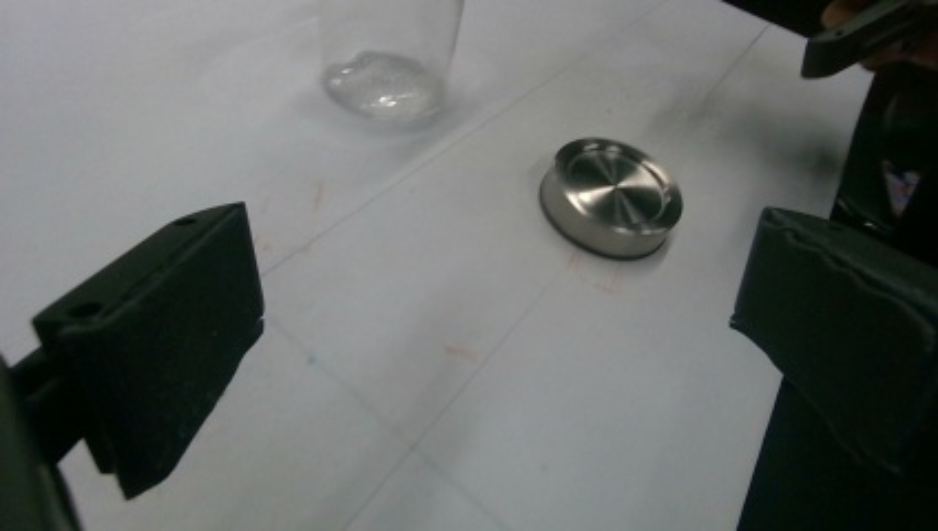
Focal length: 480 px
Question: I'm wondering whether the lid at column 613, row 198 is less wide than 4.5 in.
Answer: Yes

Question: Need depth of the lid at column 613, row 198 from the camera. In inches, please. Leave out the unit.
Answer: 9.6

